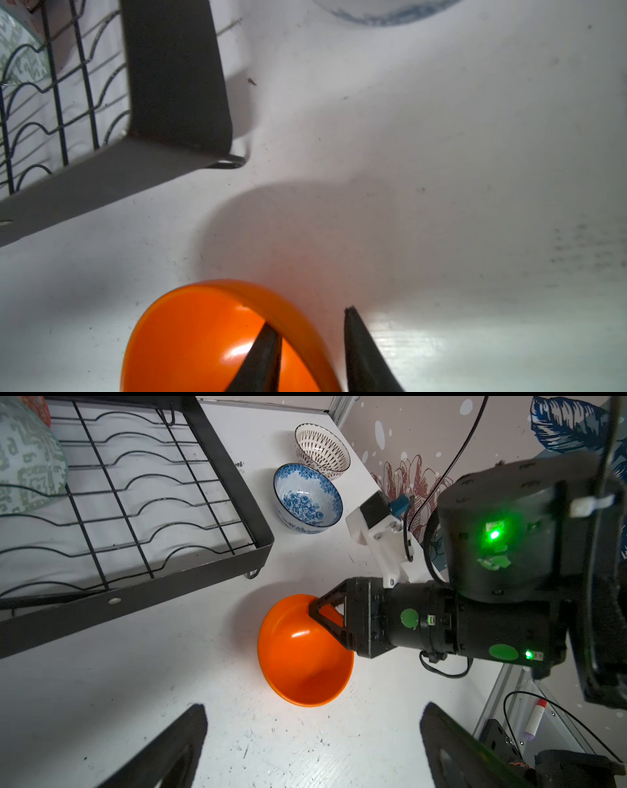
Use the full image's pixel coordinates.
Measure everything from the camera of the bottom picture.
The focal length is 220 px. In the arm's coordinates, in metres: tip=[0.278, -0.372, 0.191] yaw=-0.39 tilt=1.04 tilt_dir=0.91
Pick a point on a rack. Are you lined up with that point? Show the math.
Rack: at (153, 593)
Where the gripper would land if it went straight down: (241, 719)
Gap right in the picture ≈ -0.102 m
Gap up in the picture ≈ 0.098 m
Picture right, in the arm's axes = (cos(yaw), sin(yaw)) = (cos(-0.39), sin(-0.39)) = (0.925, -0.380)
Picture up, in the arm's axes = (-sin(yaw), cos(yaw)) = (0.380, 0.925)
Move = gap right * picture right + gap up * picture up = -0.102 * (0.925, -0.380) + 0.098 * (0.380, 0.925) = (-0.057, 0.129) m
Goal = tip + move = (0.278, -0.372) + (-0.057, 0.129) = (0.221, -0.243) m
Length of the move = sqrt((-0.057)^2 + 0.129^2) = 0.141 m
Lined up (within 0.02 m)? 0.141 >= 0.02, so no
